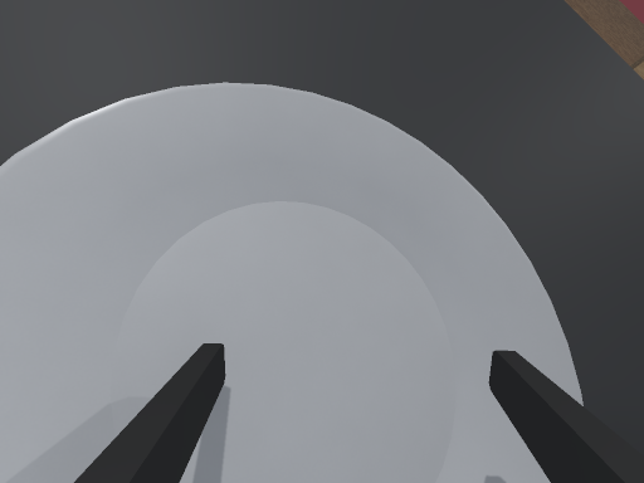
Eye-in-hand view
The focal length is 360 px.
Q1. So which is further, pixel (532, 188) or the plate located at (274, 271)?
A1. pixel (532, 188)

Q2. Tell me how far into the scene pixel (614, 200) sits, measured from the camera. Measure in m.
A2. 0.289 m

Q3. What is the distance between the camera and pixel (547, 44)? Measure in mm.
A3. 368 mm

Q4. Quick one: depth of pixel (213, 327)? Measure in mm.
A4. 137 mm

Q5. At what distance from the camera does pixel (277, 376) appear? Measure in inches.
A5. 5.4 in

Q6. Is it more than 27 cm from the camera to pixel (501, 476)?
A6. no

